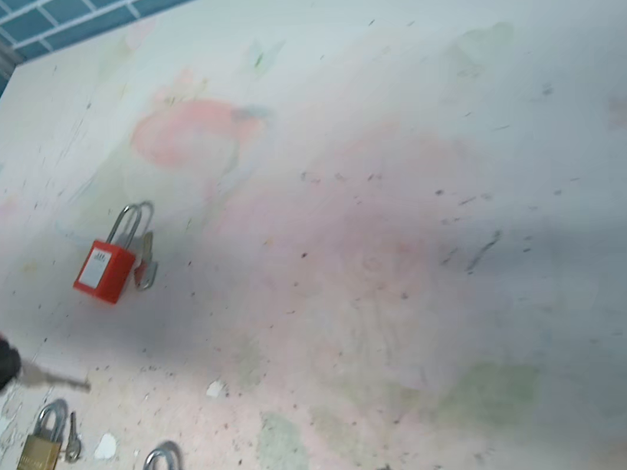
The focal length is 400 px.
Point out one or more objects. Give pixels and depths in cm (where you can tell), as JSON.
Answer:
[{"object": "flowered mat", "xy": [499, 201], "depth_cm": 24.5}, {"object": "small key", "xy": [61, 381]}]

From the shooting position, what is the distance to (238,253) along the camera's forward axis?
11.92 inches

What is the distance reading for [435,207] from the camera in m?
0.258

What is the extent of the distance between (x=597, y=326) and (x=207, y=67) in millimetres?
389

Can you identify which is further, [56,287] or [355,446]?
[56,287]

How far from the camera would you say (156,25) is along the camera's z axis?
0.505m

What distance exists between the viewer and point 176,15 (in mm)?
493

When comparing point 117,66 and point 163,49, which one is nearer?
point 163,49

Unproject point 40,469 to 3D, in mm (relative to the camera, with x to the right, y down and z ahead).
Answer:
(-212, 170, 279)

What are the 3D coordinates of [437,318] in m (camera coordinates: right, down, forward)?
(0.068, 0.045, 0.229)

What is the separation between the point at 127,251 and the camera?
338 millimetres

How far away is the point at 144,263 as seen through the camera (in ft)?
1.106

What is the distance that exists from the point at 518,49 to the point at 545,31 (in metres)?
0.018

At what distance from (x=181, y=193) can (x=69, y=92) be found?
31.4cm

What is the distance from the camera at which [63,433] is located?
0.967 ft

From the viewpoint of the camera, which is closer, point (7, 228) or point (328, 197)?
point (328, 197)

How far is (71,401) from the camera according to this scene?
30.6 centimetres
